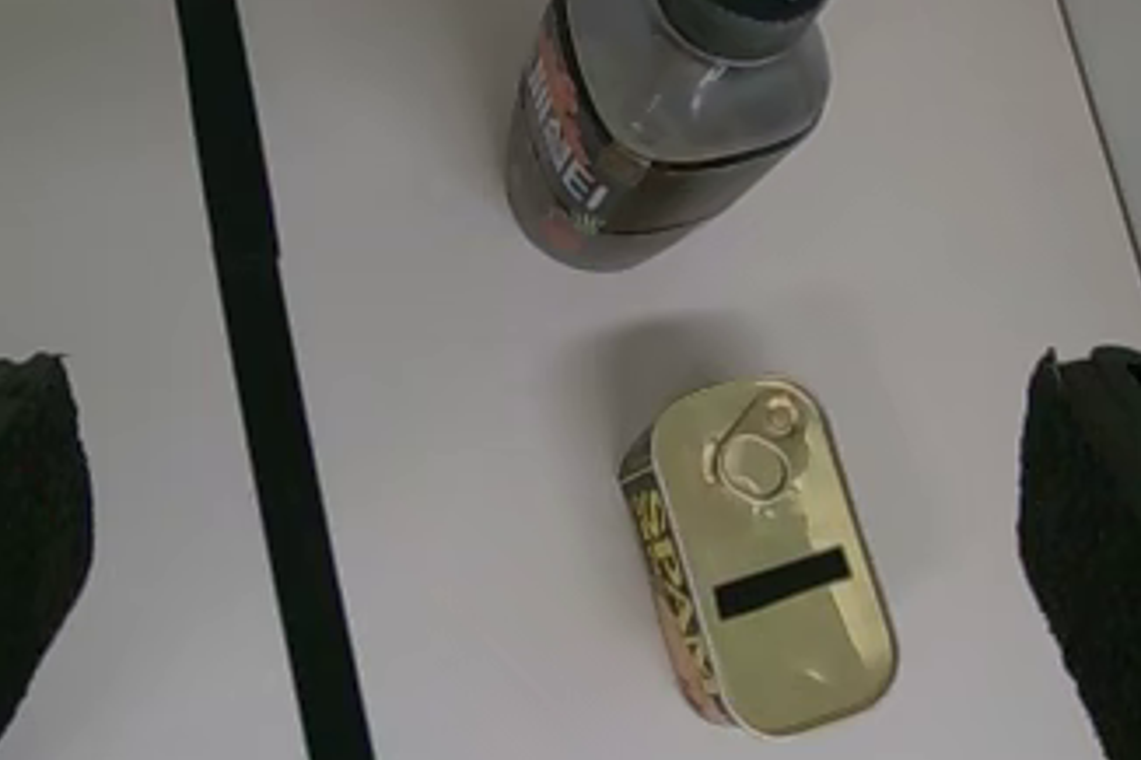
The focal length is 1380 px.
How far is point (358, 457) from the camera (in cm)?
41.7
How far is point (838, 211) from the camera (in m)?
0.48
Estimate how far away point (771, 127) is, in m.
0.34
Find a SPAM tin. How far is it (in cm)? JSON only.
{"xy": [761, 562], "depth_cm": 39.4}
